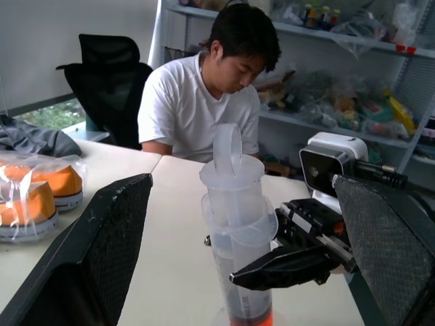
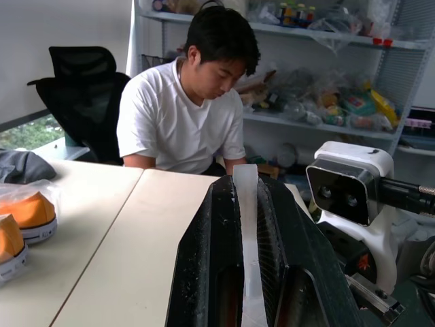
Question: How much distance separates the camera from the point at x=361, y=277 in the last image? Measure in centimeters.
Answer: 15.6

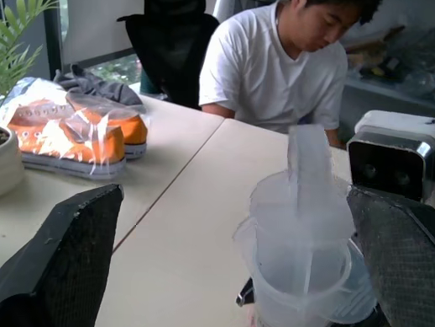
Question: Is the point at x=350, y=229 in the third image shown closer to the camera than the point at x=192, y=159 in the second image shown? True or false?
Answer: true

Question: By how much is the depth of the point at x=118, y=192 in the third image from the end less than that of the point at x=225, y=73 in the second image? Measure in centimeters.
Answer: 67.3

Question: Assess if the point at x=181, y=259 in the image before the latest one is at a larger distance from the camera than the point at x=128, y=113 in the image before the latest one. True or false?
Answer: false

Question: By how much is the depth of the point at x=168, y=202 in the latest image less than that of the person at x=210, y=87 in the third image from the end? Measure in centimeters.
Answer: 42.7

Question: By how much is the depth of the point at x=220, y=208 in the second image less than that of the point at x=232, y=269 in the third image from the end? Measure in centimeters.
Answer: 10.4

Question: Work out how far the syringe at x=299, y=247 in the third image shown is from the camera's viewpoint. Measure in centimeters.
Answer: 10.5

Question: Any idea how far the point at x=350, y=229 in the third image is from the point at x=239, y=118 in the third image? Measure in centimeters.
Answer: 96.0

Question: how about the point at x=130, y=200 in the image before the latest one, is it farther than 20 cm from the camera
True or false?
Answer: true

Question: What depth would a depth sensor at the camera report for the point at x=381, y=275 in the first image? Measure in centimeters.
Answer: 7.4

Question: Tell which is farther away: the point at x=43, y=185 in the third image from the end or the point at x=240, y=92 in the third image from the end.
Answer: point at x=240, y=92 in the third image from the end

